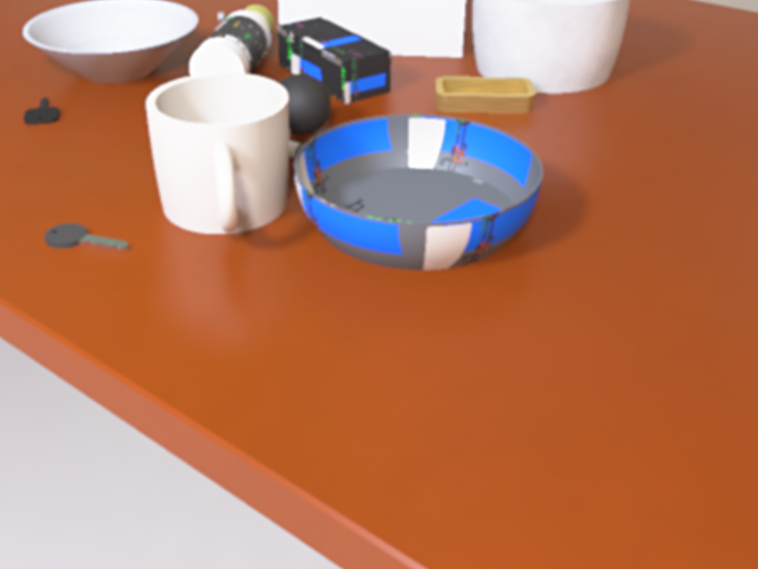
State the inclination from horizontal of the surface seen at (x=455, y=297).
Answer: 0 degrees
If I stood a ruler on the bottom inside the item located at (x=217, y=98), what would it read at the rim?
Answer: 6 centimeters
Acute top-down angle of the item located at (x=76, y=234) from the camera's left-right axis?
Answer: 9 degrees
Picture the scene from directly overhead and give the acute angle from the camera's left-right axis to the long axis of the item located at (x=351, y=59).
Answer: 55 degrees
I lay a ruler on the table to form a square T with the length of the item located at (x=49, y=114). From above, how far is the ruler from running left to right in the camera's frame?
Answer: 12 degrees
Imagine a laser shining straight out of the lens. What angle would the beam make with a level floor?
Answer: 33 degrees
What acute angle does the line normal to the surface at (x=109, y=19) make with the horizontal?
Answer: 45 degrees
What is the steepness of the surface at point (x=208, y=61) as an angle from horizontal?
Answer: 90 degrees
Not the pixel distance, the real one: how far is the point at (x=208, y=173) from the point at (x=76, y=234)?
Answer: 9 centimeters
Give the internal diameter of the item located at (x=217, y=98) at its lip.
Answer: 7 centimeters
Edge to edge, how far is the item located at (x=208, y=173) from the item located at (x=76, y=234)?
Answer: 3 centimeters
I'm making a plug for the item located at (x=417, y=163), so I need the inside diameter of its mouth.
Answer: 14 centimeters
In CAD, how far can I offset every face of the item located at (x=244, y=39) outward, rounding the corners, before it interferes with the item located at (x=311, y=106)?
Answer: 6 centimeters
